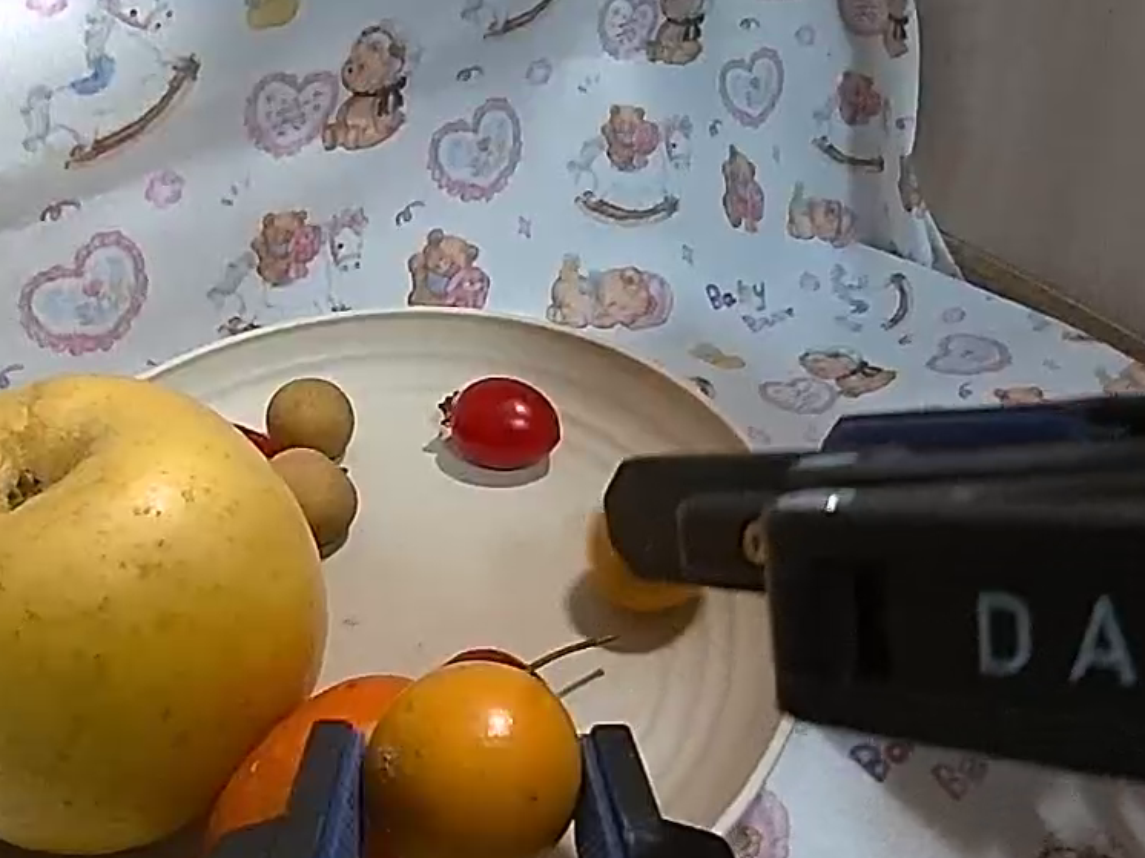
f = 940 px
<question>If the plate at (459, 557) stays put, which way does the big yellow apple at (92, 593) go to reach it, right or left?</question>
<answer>right</answer>
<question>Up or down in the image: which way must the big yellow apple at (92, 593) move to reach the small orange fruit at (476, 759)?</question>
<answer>down</answer>
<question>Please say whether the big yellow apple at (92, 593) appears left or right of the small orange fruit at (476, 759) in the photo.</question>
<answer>left</answer>
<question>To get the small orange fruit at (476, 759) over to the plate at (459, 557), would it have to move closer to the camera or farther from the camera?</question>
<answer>farther</answer>
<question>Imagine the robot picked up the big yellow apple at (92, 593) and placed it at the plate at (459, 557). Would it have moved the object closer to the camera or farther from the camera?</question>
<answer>farther</answer>
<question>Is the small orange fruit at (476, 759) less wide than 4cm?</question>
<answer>yes</answer>
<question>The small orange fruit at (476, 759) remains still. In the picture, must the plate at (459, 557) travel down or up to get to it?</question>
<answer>down</answer>
